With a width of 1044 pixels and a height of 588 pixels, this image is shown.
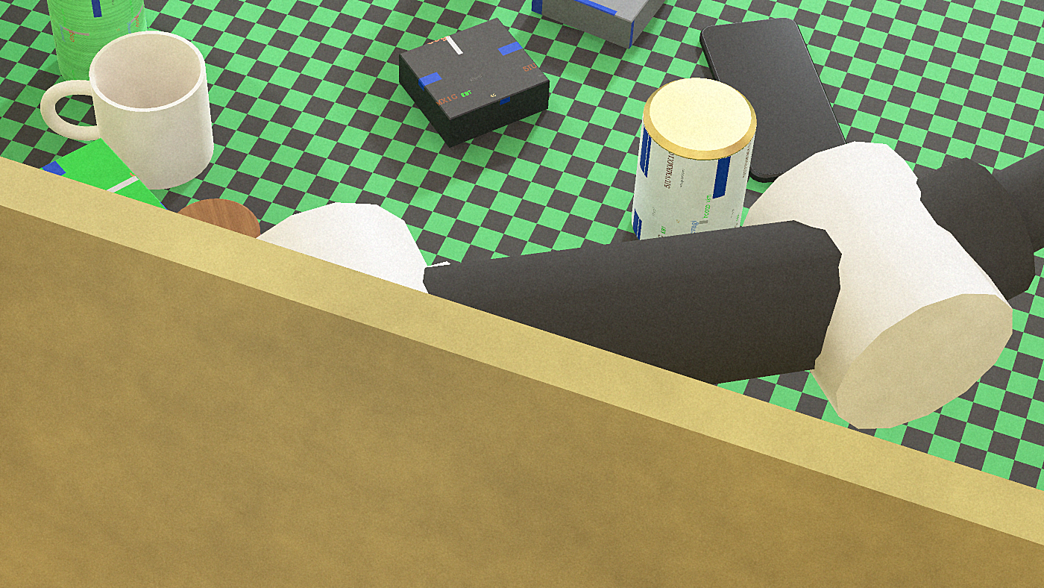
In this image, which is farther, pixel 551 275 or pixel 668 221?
pixel 668 221

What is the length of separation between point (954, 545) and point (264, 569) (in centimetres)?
29.7

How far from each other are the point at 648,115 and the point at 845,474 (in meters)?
0.745

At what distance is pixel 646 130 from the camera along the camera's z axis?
4.598 ft

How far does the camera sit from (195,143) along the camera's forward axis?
1.481 m

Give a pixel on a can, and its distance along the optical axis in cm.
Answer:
(692, 159), 138.5 cm

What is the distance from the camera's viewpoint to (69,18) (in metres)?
1.492

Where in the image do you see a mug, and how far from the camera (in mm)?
[145,82], 1518 mm

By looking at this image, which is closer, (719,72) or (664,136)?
(664,136)

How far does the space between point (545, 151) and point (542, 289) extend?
1.814ft

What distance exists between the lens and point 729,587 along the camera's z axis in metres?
0.745

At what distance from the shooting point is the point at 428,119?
1.544 meters

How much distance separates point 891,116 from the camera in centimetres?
156.5

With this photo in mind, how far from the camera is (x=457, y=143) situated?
1.530 m

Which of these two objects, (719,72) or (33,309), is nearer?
(33,309)

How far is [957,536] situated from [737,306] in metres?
0.339

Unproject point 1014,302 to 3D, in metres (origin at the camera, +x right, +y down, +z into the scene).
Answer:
(0.331, 0.006, 1.456)

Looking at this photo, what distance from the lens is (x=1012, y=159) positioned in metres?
1.542

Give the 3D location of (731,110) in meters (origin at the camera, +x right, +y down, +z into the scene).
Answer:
(0.136, -0.119, 1.408)
